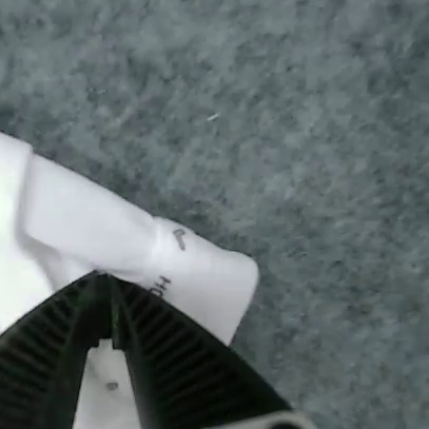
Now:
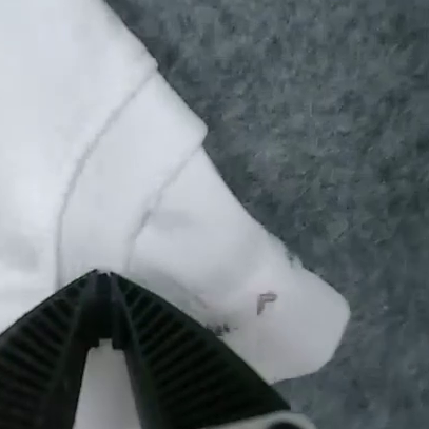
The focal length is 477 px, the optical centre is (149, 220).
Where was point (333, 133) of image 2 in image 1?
out of view
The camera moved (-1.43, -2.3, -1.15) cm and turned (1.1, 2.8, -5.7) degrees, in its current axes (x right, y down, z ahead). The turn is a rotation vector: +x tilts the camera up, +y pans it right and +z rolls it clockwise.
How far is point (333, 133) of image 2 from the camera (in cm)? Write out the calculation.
In image 1: out of view, so can't triangulate
Depth by eye ≈ 12.6 cm
